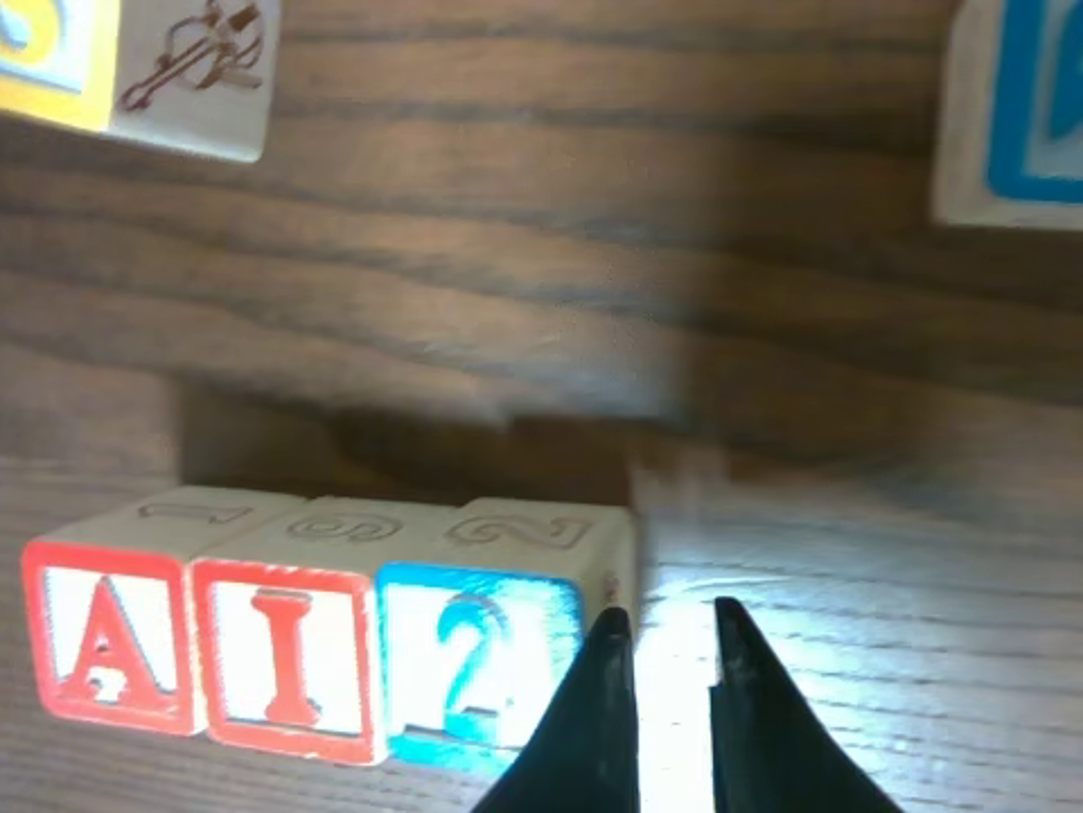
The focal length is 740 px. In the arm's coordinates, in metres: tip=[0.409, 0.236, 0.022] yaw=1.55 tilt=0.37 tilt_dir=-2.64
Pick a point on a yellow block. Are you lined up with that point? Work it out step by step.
Yellow block: at (23, 48)
Where the gripper would land: (684, 595)
Gap right in the picture ≈ -0.083 m
Gap up in the picture ≈ 0.080 m
Picture right, in the arm's axes = (cos(yaw), sin(yaw)) = (cos(1.55), sin(1.55)) = (0.021, 1.000)
Picture up, in the arm's axes = (-sin(yaw), cos(yaw)) = (-1.000, 0.021)
Move = gap right × picture right + gap up × picture up = -0.083 × (0.021, 1.000) + 0.080 × (-1.000, 0.021) = (-0.082, -0.081) m
New position = tip + move = (0.409, 0.236) + (-0.082, -0.081) = (0.327, 0.155) m
Length of the move = √((-0.082)² + (-0.081)²) = 0.115 m
Lined up (within 0.02 m)? 0.115 ≥ 0.02, so no
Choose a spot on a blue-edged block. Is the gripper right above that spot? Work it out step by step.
Blue-edged block: at (481, 628)
Where the gripper would land: (684, 595)
Gap right in the picture ≈ -0.022 m
Gap up in the picture ≈ 0.006 m, after correcting for the viewing angle (in raw pixels, the point is below the landing spot)
Picture right, in the arm's axes = (cos(yaw), sin(yaw)) = (cos(1.55), sin(1.55)) = (0.021, 1.000)
Picture up, in the arm's axes = (-sin(yaw), cos(yaw)) = (-1.000, 0.021)
Move = gap right × picture right + gap up × picture up = -0.022 × (0.021, 1.000) + 0.006 × (-1.000, 0.021) = (-0.006, -0.022) m
New position = tip + move = (0.409, 0.236) + (-0.006, -0.022) = (0.403, 0.214) m
Length of the move = √((-0.006)² + (-0.022)²) = 0.023 m
Lined up (within 0.02 m)? 0.023 ≥ 0.02, so no
